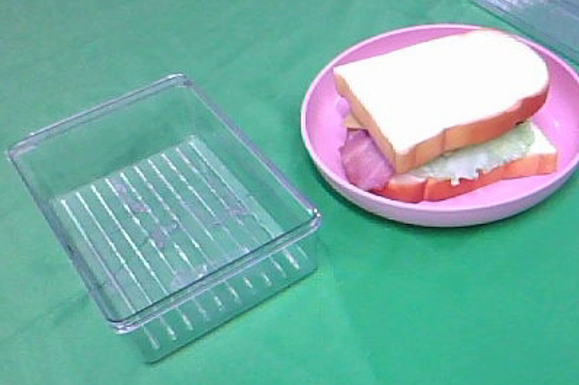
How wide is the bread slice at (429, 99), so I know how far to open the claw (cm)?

13.4 centimeters

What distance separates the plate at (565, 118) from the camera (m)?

0.526 meters

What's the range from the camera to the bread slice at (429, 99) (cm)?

48.2 centimeters

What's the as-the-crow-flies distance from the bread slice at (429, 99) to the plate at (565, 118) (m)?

0.110 meters

